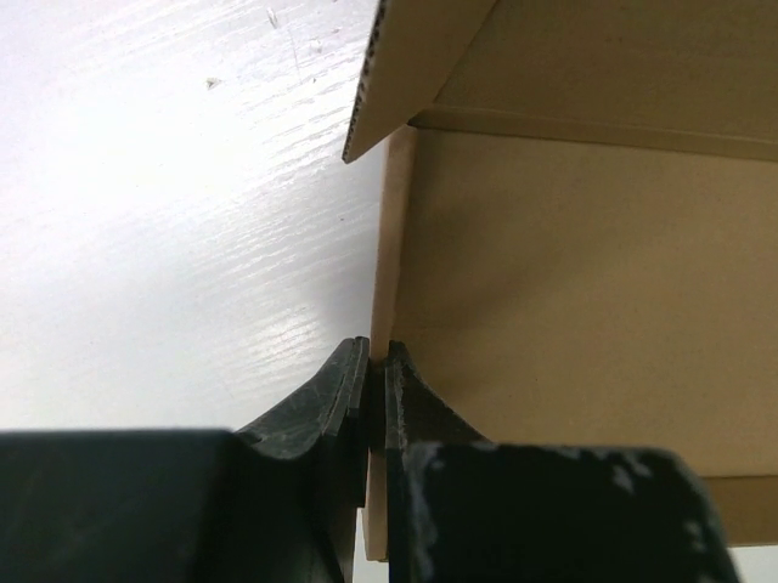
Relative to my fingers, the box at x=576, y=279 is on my right.
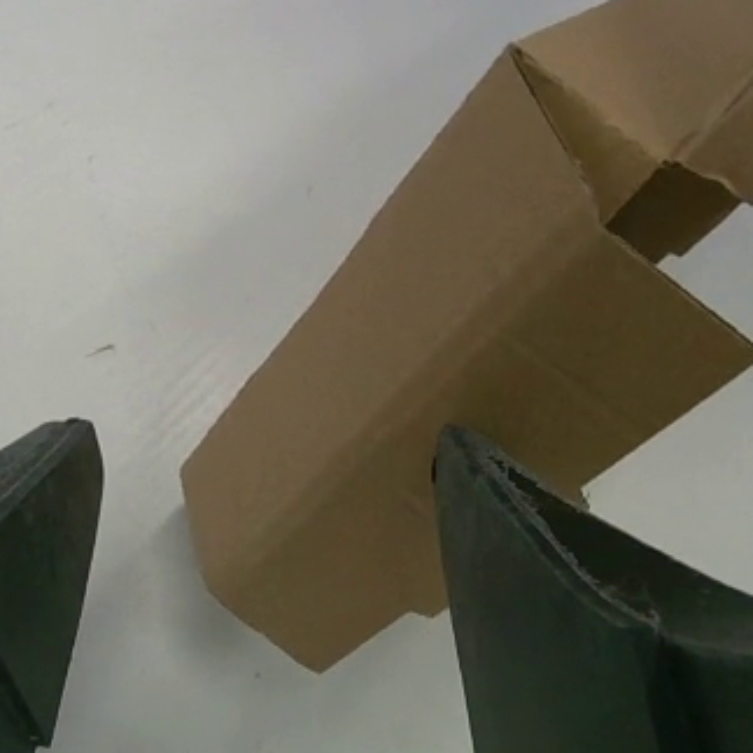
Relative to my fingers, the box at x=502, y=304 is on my right.
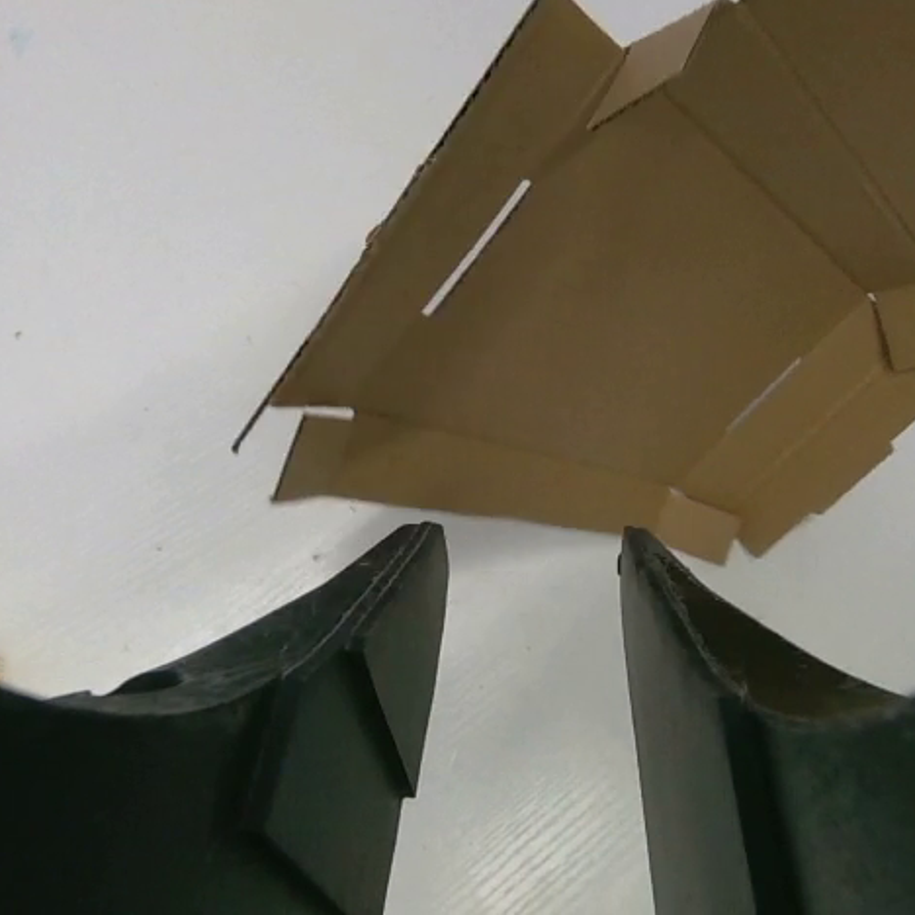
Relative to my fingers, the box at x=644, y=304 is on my right.
